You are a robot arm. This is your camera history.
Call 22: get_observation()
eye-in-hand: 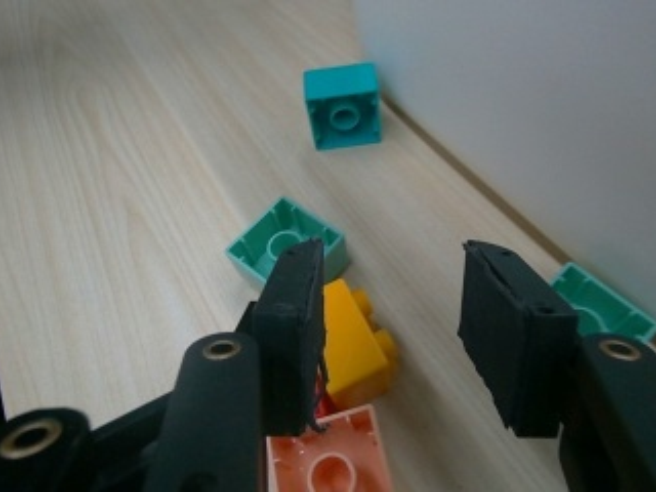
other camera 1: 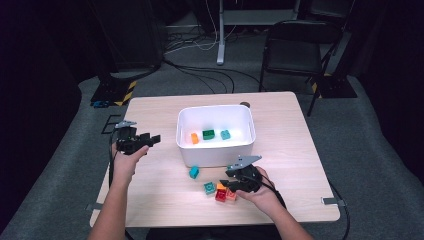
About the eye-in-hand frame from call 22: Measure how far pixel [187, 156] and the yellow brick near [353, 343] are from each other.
Measured point to point, pixel [187, 156] and the yellow brick near [353, 343] are 5.5 inches apart.
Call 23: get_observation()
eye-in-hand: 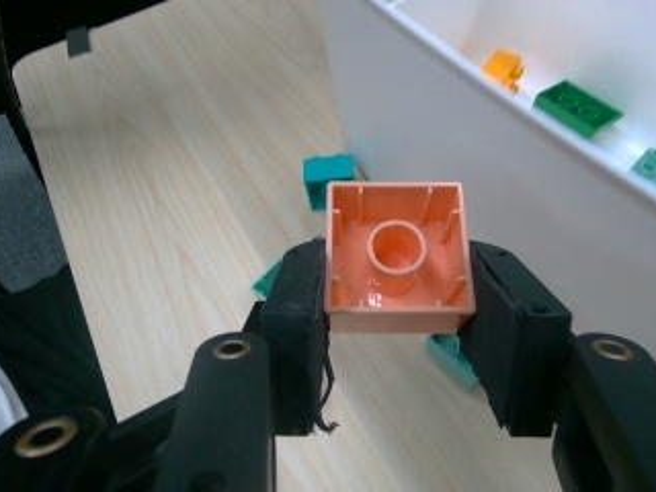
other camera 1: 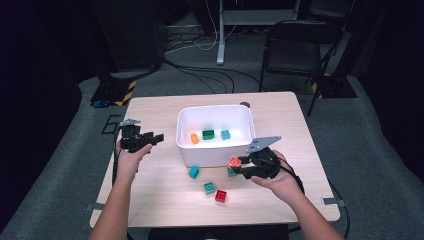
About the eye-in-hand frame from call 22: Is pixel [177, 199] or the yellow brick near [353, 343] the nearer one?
When pixel [177, 199] and the yellow brick near [353, 343] are compared by distance to the camera, the closer is the yellow brick near [353, 343].
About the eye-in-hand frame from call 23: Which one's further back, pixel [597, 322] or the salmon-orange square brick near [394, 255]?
Of the two, pixel [597, 322] and the salmon-orange square brick near [394, 255], the farther is pixel [597, 322].
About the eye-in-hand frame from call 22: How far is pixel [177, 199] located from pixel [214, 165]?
Measured in 3D, the distance from pixel [177, 199] to pixel [214, 165] is 1.0 inches.
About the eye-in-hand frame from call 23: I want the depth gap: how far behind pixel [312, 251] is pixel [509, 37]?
Taking pixel [312, 251] as the reference, pixel [509, 37] is farther away by 8.8 inches.
